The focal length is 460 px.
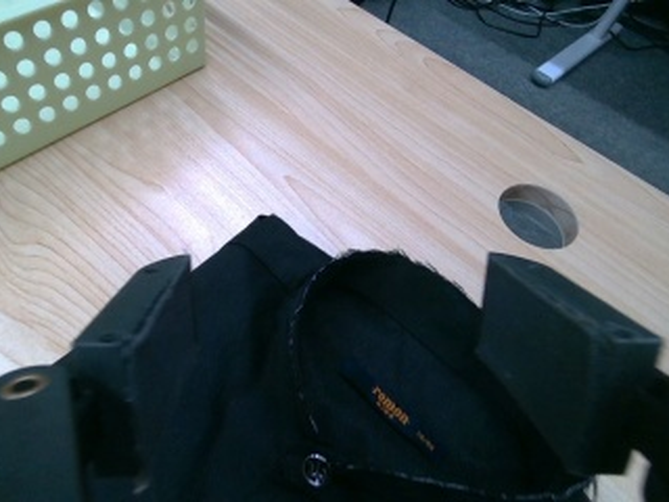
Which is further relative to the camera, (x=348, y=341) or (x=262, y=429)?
(x=348, y=341)

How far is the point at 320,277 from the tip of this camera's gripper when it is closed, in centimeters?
8.2

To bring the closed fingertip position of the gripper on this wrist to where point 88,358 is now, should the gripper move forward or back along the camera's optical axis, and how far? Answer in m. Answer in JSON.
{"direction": "back", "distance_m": 0.050}

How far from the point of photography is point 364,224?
27.0 cm

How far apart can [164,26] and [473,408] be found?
10.62 inches

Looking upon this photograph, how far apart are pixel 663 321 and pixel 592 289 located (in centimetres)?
4.0

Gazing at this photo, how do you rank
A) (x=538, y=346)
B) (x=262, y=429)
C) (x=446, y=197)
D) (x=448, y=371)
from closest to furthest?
(x=538, y=346)
(x=262, y=429)
(x=448, y=371)
(x=446, y=197)

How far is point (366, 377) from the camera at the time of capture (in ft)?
0.659

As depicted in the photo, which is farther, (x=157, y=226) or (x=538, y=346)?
(x=157, y=226)

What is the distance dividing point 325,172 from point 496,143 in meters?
0.126

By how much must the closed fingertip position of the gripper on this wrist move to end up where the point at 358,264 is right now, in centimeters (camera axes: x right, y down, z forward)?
(1.2, 0.0, 9.6)

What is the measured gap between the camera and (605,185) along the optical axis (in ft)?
1.049

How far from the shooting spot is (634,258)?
11.39 inches

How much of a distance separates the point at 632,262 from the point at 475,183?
10.2cm

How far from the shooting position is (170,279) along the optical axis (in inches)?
3.30

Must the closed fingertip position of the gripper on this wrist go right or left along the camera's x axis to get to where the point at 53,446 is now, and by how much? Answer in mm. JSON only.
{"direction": "left", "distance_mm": 30}

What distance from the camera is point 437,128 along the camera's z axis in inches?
12.75

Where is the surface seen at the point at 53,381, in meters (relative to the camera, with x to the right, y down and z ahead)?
(-0.039, 0.018, 0.059)

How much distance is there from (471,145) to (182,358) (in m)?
0.280

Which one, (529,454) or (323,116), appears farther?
(323,116)

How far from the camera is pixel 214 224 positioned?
0.252 m

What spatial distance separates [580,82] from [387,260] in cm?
164.5

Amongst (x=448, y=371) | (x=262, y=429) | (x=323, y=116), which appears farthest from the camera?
(x=323, y=116)

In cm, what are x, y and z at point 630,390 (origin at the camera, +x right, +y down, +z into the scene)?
(4.4, 2.1, 7.2)

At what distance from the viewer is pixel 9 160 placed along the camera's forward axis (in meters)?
0.245

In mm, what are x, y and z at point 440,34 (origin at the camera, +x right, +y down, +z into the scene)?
(358, -742, 1588)

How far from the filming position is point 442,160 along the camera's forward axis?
30.9 cm
